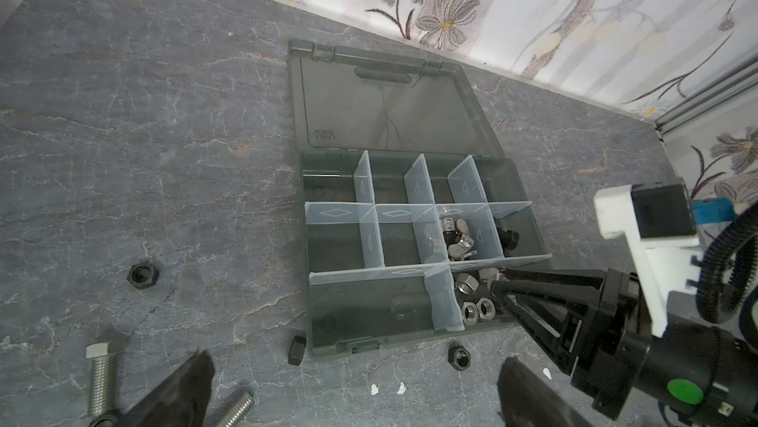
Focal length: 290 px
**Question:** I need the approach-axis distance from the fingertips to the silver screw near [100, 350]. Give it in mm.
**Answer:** 95mm

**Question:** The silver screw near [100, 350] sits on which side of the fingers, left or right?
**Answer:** left

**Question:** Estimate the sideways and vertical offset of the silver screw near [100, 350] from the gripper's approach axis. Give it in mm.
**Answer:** 199mm left and 110mm down

